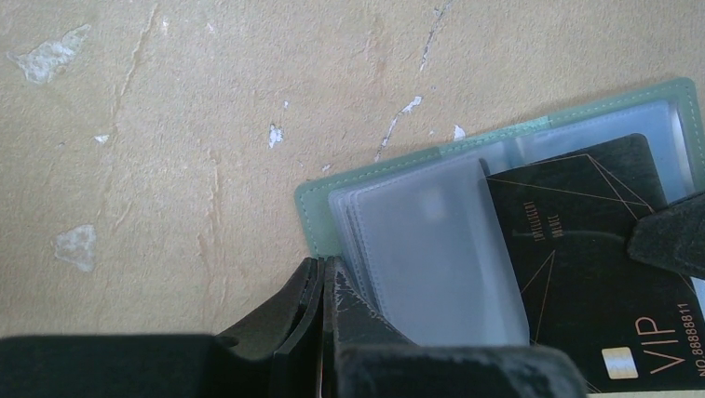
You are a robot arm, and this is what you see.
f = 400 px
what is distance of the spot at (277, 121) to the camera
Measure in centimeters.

15.1 centimeters

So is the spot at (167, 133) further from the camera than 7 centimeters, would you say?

Yes

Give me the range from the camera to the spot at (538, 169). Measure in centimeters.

14.1 centimeters

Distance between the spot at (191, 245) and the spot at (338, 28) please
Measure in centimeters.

10.0 centimeters

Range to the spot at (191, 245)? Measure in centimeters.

15.0 centimeters

